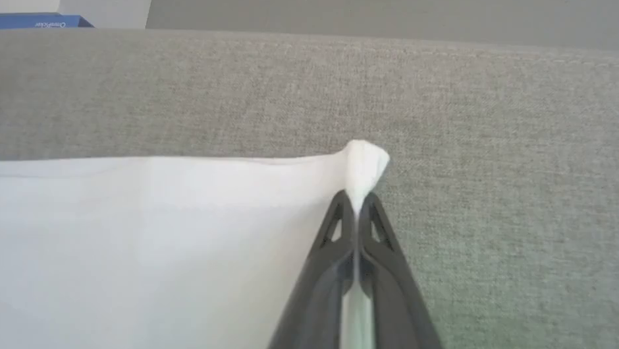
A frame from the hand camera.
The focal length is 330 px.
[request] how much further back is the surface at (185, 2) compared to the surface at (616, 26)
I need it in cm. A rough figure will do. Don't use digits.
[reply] Fifteen centimetres
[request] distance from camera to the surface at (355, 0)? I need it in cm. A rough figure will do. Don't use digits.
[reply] Fifty-two centimetres
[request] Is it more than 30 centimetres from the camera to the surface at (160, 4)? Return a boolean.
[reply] True
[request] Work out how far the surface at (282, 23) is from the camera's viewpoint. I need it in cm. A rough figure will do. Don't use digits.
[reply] Fifty-four centimetres
